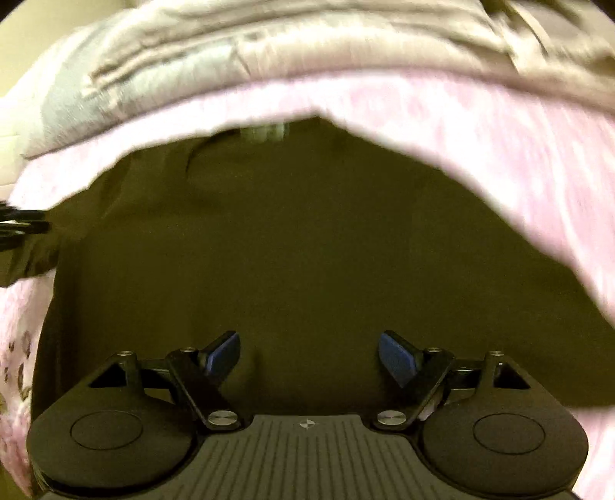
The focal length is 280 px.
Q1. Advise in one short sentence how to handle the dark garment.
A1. Pinch it gently by an edge and lift it slowly so it doesn't bunch up.

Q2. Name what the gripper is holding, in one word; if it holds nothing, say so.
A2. Nothing

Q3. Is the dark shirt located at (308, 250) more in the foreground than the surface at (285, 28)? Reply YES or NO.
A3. YES

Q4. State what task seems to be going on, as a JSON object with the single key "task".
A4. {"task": "folding or arranging a garment laid out on a bed"}

